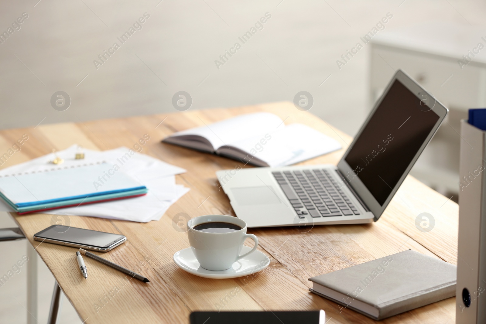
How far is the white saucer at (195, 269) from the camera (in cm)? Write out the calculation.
Opposite edges: (173, 260), (269, 264)
Physical size ≈ 14.7 cm
Size in the image = √((269 - 173)² + (264 - 260)²) = 96 px
Focal length ≈ 1260 px
Depth = focal length · physical size / size in the image = 1260 · 14.7 / 96 = 192.9 cm
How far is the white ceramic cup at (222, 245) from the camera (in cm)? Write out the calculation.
Opposite edges: (189, 242), (258, 242)
Physical size ≈ 10.4 cm
Size in the image = 258 - 189 = 69 px
Depth = focal length · physical size / size in the image = 1260 · 10.4 / 69 = 189.9 cm
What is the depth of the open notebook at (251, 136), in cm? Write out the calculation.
Opposite edges: (163, 139), (340, 148)
Physical size ≈ 34.9 cm
Size in the image = √((340 - 163)² + (148 - 139)²) = 177 px
Depth = focal length · physical size / size in the image = 1260 · 34.9 / 177 = 248.4 cm
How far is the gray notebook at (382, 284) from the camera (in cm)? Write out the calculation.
Opposite edges: (333, 300), (455, 266)
Physical size ≈ 18.5 cm
Size in the image = √((455 - 333)² + (300 - 266)²) = 127 px
Depth = focal length · physical size / size in the image = 1260 · 18.5 / 127 = 183.5 cm
